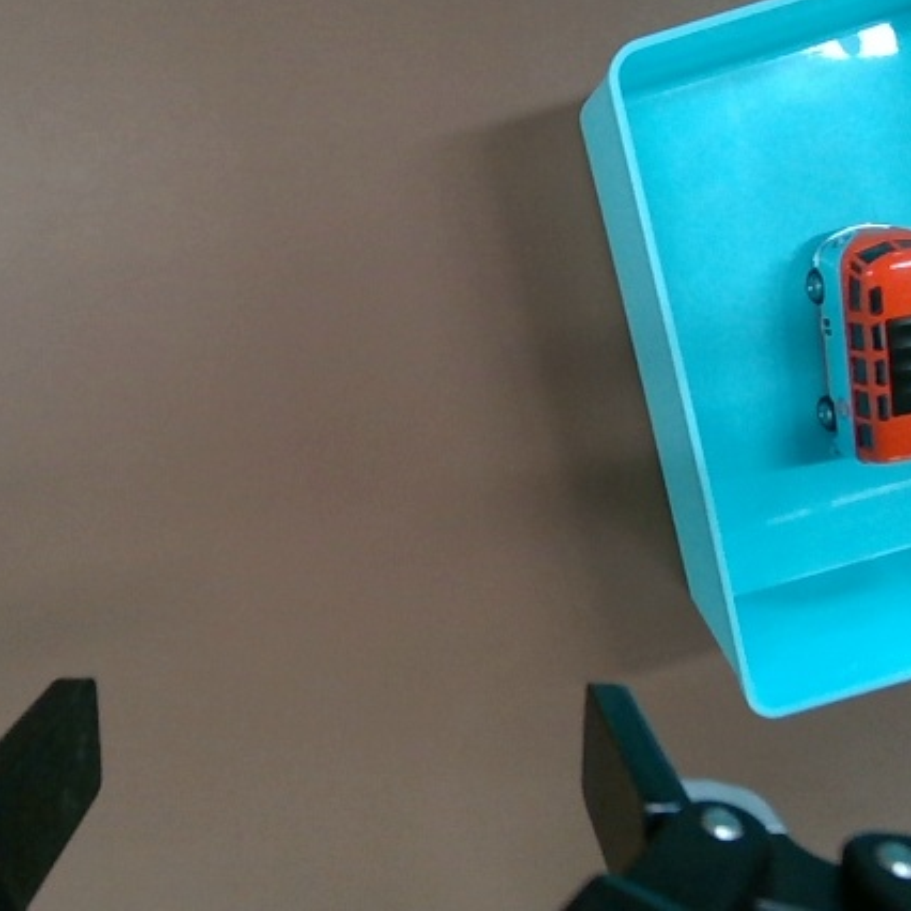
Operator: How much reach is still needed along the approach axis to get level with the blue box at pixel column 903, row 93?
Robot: 29.3 cm
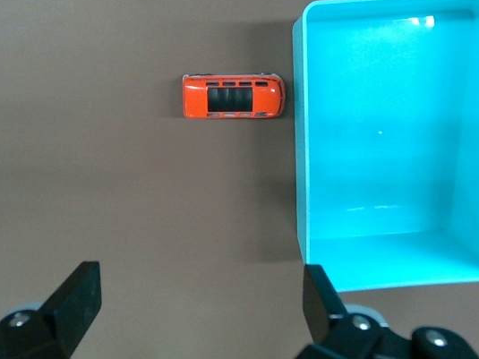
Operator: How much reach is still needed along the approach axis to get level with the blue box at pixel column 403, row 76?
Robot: 28.6 cm
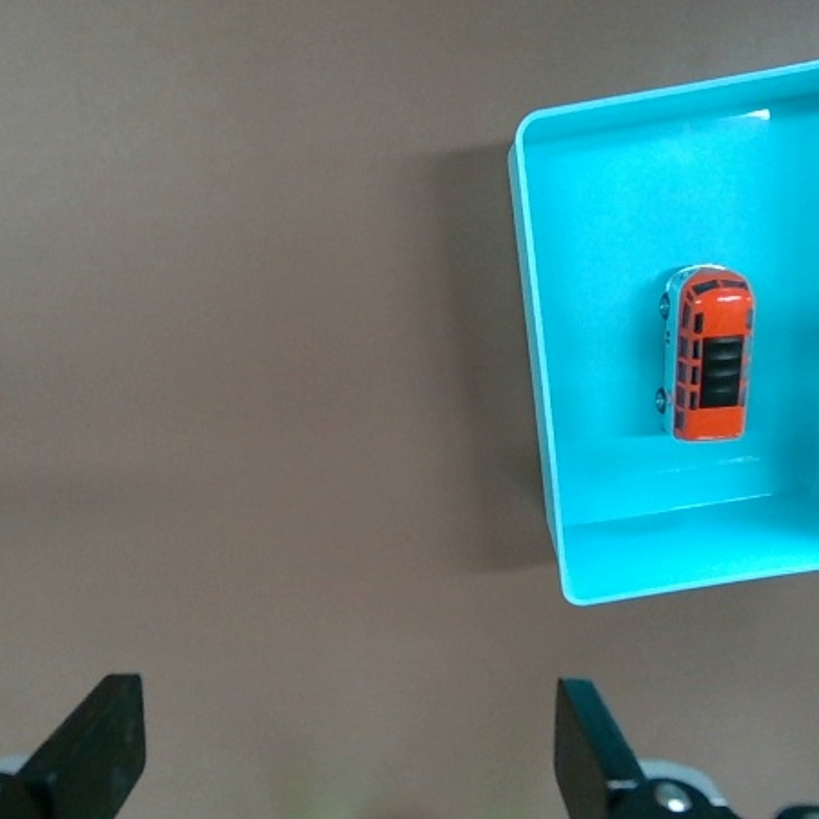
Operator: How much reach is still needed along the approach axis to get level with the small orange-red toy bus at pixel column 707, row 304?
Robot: 31.7 cm
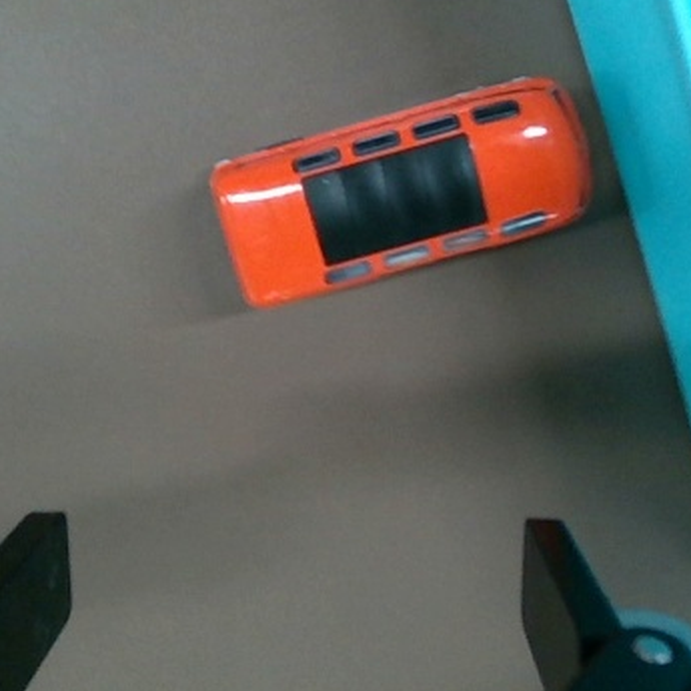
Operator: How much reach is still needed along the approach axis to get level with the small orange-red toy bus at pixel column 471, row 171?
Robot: 7.6 cm
